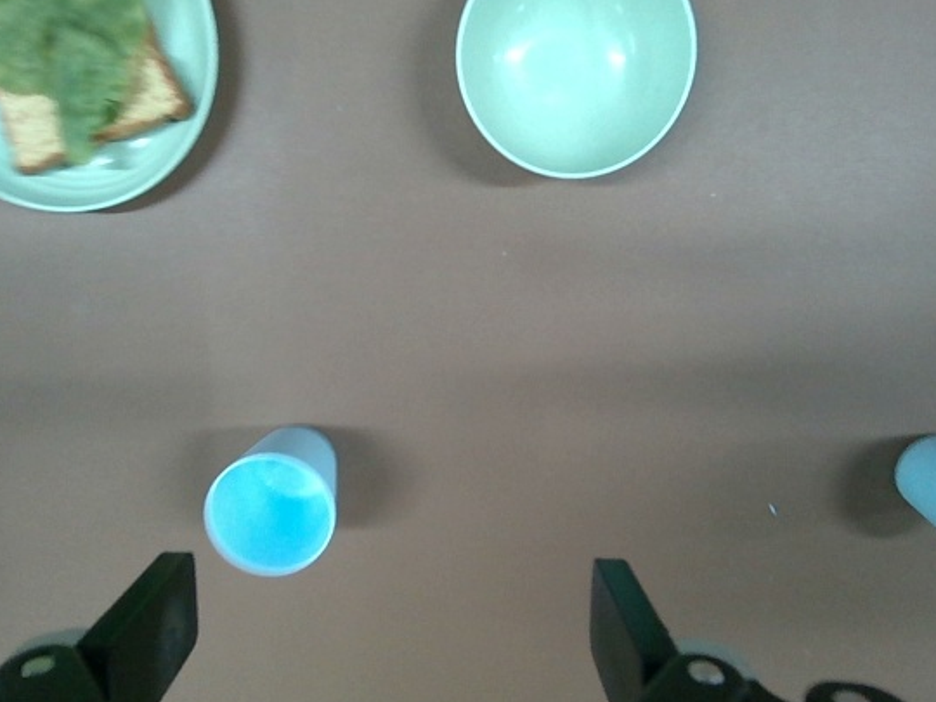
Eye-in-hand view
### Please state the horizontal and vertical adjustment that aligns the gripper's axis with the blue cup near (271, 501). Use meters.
left by 0.105, then down by 0.076

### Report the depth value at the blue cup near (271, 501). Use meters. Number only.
0.467

